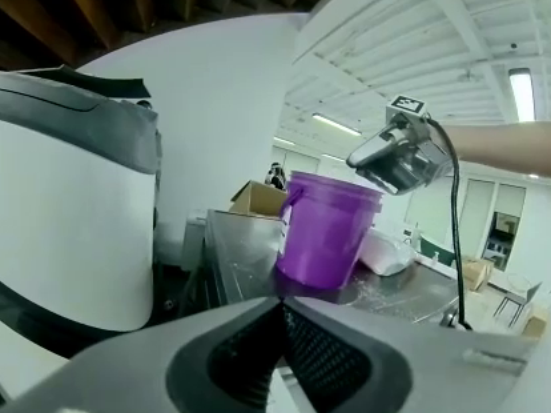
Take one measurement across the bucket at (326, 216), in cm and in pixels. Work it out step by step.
True span ≈ 12.8 cm
Edges: (282, 222), (361, 242)
Span in the image = √((361 − 282)² + (242 − 222)²) = 81 px
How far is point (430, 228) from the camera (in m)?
4.82
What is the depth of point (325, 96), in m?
3.19
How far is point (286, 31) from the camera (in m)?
1.45
